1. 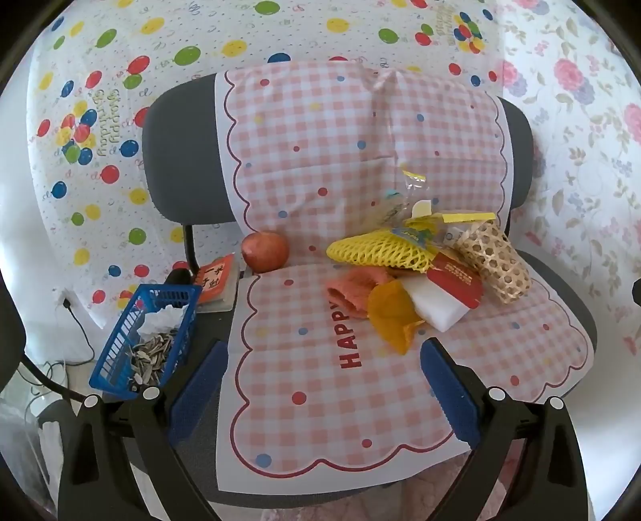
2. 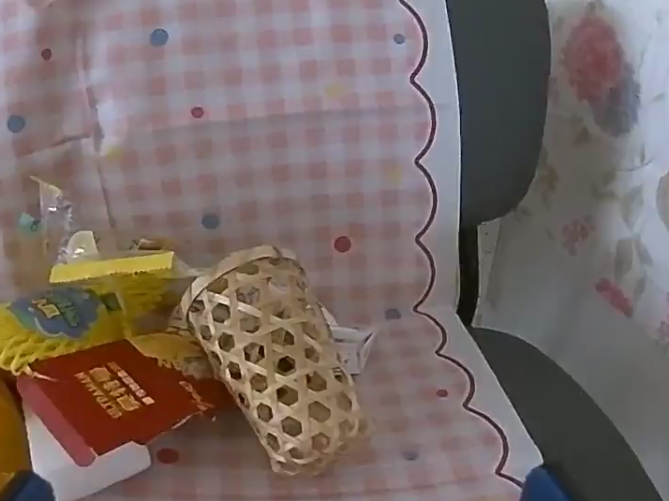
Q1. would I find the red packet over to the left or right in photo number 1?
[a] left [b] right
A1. b

